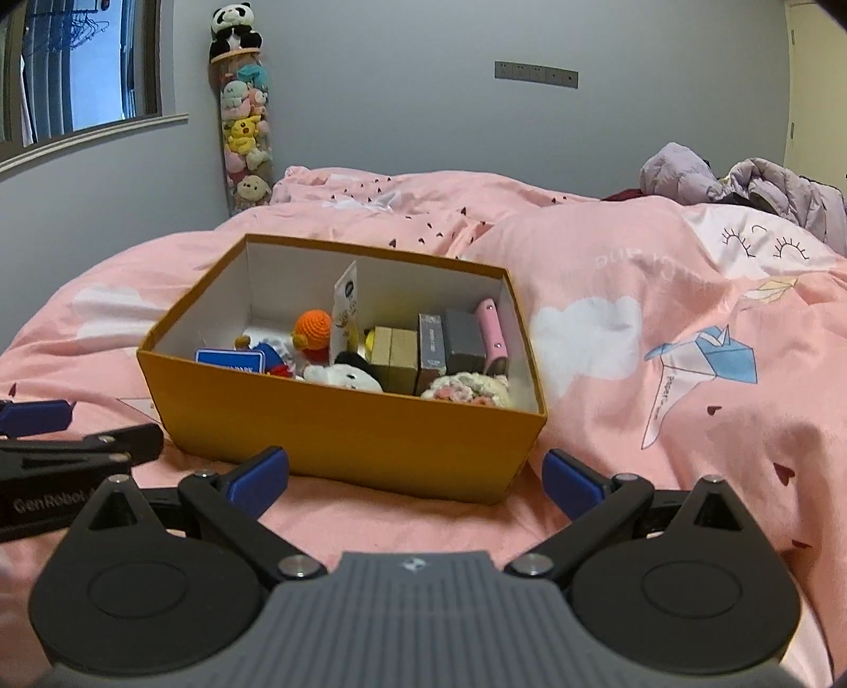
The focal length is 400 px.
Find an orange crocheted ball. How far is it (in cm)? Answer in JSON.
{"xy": [310, 335], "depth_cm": 39.2}
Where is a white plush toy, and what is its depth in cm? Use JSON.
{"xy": [342, 376], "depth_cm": 31.6}
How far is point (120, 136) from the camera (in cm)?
101.1
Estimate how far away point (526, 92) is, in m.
1.553
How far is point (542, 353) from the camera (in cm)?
31.5
